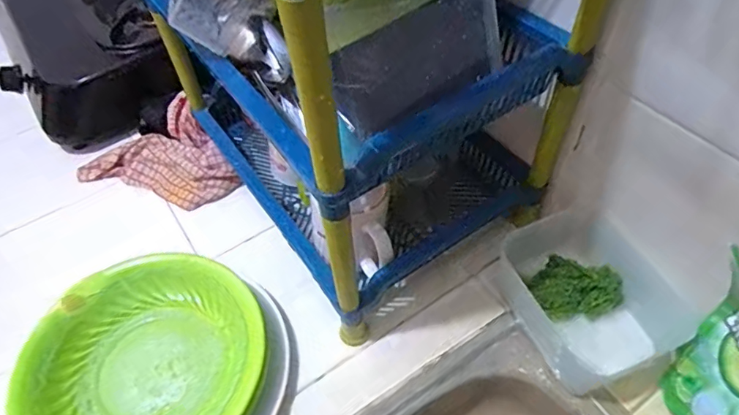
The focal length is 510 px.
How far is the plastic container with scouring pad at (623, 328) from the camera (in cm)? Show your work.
Edge pixels: (538, 221), (635, 367)
True size ≈ 18.2 cm
Size in pixels = √((635 - 538)² + (367 - 221)²) = 175 px
Distance from the camera = focal length · true size / size in pixels = 510 · 18.2 / 175 = 53.0 cm
